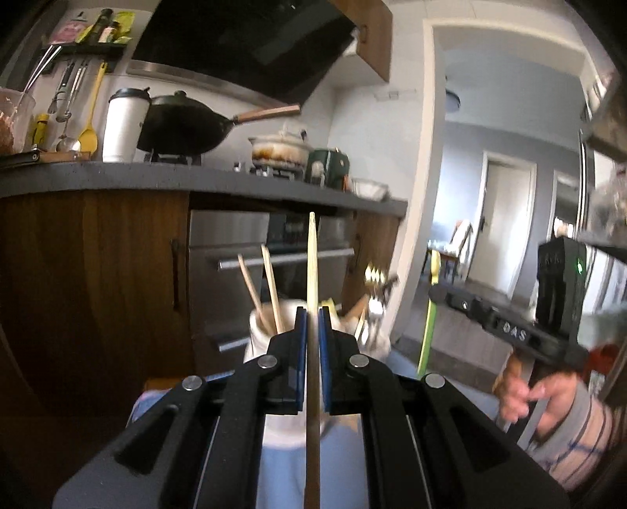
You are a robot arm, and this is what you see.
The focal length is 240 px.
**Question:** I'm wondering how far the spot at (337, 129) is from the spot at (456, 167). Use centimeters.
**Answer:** Close to 268.5 centimetres.

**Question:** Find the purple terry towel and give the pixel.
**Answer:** I can't answer that: there isn't a purple terry towel in the photo.

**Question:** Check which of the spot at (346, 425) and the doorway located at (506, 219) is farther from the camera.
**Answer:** That's the doorway located at (506, 219).

